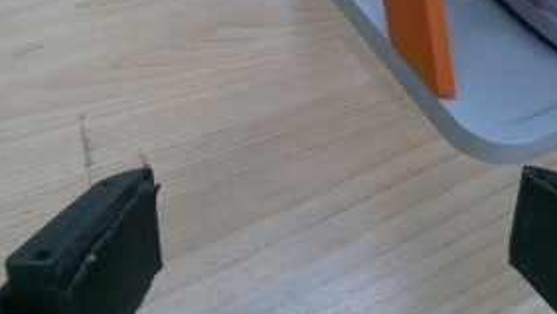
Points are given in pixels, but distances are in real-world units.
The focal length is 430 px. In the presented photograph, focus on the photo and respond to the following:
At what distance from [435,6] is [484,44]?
0.163 ft

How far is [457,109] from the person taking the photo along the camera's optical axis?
0.16 m

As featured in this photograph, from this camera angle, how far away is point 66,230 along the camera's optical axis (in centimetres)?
7.0

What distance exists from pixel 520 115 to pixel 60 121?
0.19 m

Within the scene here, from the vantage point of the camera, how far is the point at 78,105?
19.1 cm

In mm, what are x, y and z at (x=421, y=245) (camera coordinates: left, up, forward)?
(-49, -31, 146)

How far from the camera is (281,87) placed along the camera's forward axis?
0.624ft

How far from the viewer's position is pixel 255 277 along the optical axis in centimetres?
14.3

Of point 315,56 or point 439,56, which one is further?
point 315,56

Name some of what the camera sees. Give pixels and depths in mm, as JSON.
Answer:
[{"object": "orange post", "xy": [413, 6], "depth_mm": 160}]

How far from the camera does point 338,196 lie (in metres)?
0.16

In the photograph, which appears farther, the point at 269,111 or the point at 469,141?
the point at 269,111

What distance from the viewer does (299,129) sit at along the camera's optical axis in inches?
6.97

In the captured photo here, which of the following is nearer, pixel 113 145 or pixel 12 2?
pixel 113 145

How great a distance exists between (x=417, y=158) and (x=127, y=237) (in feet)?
0.39

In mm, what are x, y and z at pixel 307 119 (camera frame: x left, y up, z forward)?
(-12, 16, 179)

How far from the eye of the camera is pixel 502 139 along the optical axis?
0.510ft

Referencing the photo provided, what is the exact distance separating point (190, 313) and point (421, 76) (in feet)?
0.41
